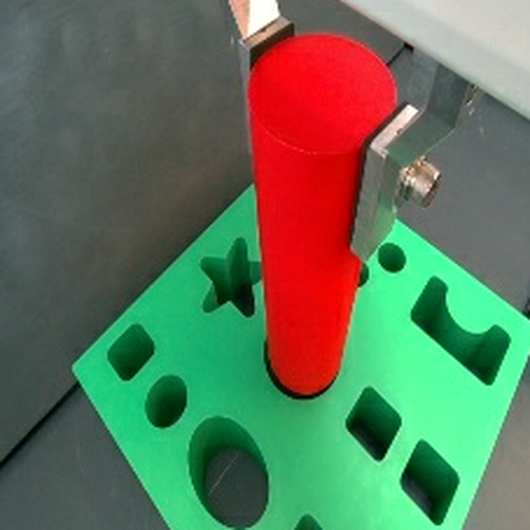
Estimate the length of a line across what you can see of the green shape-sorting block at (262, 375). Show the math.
Physical size: about 24.7 cm
Opposite edges: (120, 320), (486, 461)
Apparent size = sqrt((486 - 120)^2 + (461 - 320)^2) = 392 px
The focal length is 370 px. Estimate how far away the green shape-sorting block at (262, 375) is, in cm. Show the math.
Depth = focal length * physical size / apparent size = 370 * 24.7 / 392 = 23.3 cm
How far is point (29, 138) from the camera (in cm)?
26.1
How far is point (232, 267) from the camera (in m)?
0.297
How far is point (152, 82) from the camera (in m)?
0.316
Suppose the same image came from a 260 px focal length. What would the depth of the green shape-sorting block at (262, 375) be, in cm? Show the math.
Depth = focal length * physical size / apparent size = 260 * 24.7 / 392 = 16.4 cm
